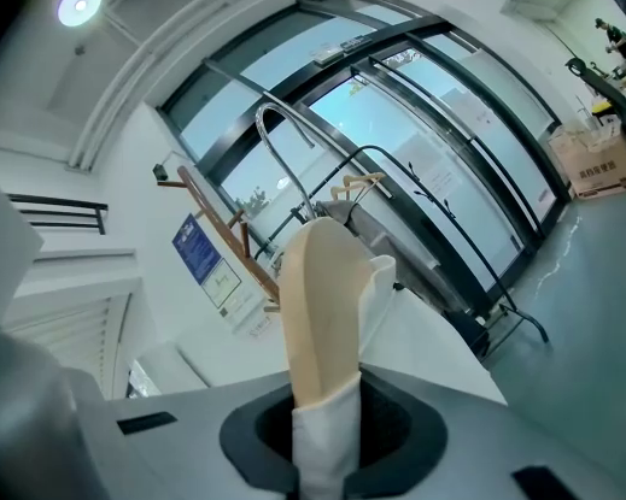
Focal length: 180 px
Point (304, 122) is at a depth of 138.4 centimeters.
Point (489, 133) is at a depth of 105.6 centimeters.
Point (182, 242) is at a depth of 126.4 centimeters.
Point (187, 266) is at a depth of 125.0 centimeters.
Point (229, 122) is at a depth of 163.2 centimeters.
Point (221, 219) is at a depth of 49.8 centimeters.
